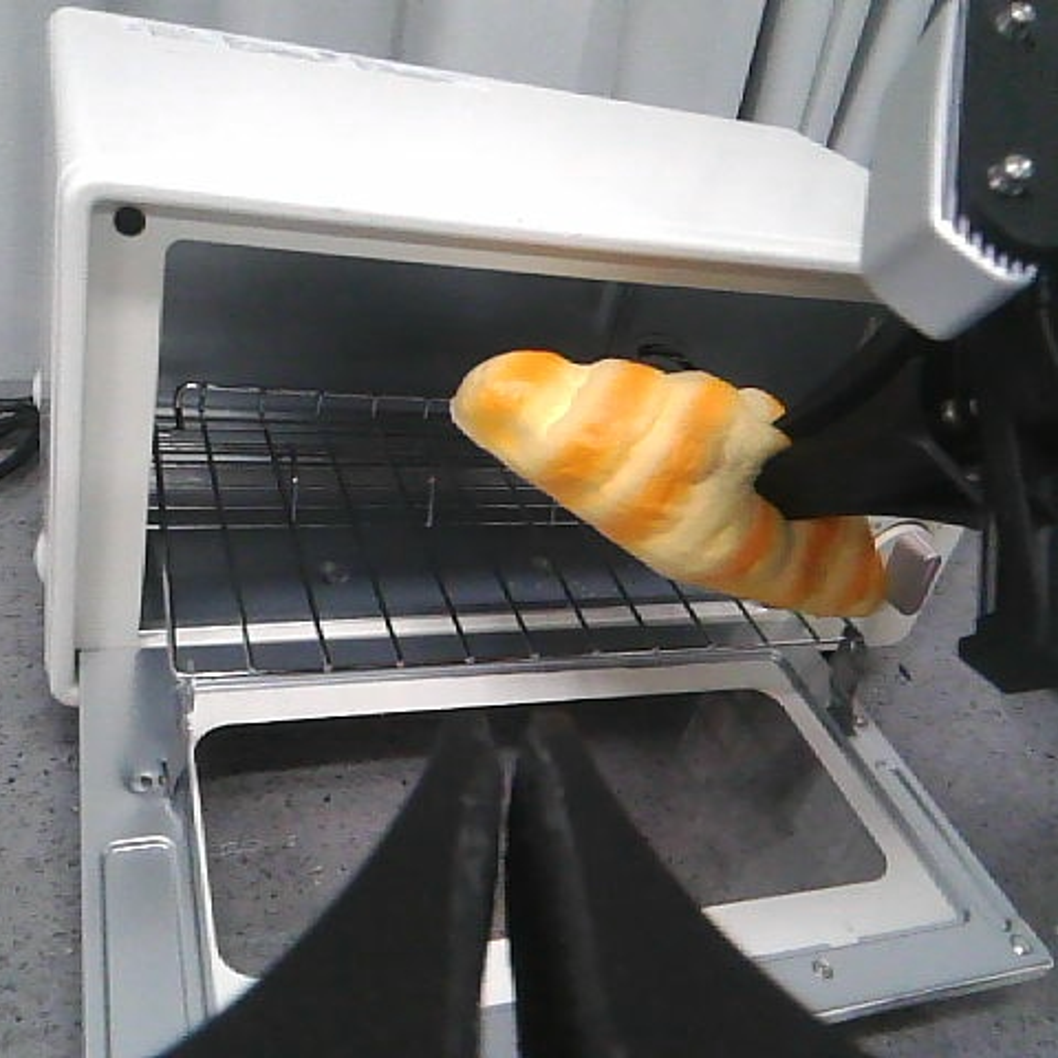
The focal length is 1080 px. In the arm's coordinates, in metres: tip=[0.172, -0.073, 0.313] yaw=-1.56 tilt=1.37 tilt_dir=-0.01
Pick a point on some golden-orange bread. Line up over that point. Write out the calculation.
Golden-orange bread: pixel (651, 452)
Going straight down, the gripper lands: below the picture
Error right in the picture ≈ 0.048 m
Error up in the picture ≈ 0.181 m
Picture right, in the arm's axes = (cos(yaw), sin(yaw)) = (cos(-1.56), sin(-1.56)) = (0.011, -1.000)
Picture up, in the arm's axes = (-sin(yaw), cos(yaw)) = (1.000, 0.011)
Move = error right · picture right + error up · picture up = 0.048 · (0.011, -1.000) + 0.181 · (1.000, 0.011) = (0.182, -0.046) m
Goal = tip + move = (0.172, -0.073) + (0.182, -0.046) = (0.354, -0.119) m
Distance to move = √(0.182² + (-0.046)²) = 0.188 m
Lined up before the move (within 0.02 m)? 0.188 ≥ 0.02, so no
